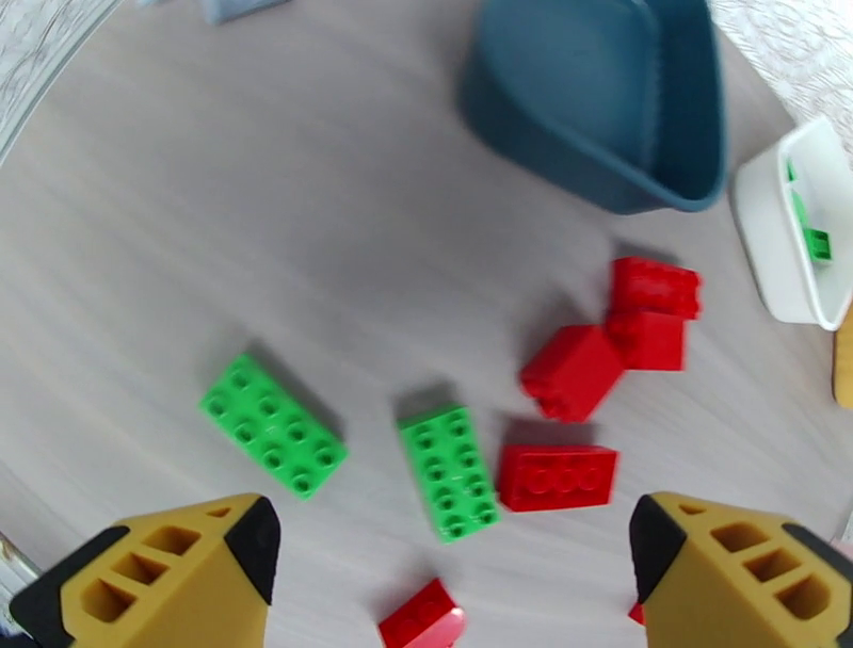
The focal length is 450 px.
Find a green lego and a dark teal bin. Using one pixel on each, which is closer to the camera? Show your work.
Green lego: at (439, 441), depth: about 19.5 cm
Dark teal bin: at (596, 93), depth: about 26.3 cm
Comparison: 19.5 < 26.3
Closer: green lego
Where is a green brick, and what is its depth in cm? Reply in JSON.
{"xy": [246, 403], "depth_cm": 17.2}
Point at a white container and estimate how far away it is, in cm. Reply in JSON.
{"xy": [804, 291], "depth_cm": 25.1}
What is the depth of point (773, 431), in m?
0.321
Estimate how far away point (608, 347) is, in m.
0.216
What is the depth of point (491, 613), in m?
0.219
